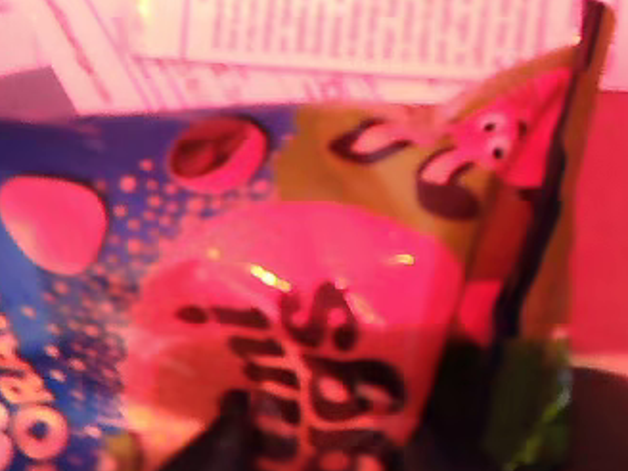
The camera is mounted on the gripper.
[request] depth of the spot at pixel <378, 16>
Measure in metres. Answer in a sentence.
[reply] The z-distance from the camera to the spot at pixel <378, 16> is 0.139 metres.
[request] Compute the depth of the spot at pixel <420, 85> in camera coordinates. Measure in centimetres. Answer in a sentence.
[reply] The spot at pixel <420, 85> lies at roughly 13.9 centimetres from the camera.
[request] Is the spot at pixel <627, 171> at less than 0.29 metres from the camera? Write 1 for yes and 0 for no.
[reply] 1
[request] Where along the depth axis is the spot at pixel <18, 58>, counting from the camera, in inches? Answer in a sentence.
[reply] From the lens, the spot at pixel <18, 58> is about 6.1 inches away.
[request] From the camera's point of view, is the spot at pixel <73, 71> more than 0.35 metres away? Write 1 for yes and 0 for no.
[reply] 0
